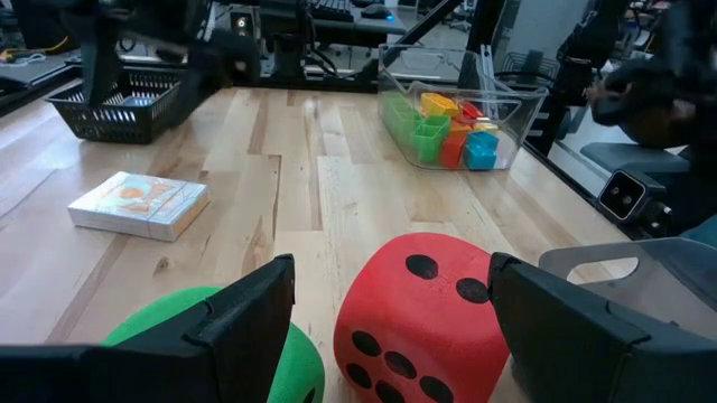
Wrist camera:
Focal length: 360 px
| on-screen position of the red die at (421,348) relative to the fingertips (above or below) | Below. |
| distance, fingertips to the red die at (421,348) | 2.6in. |
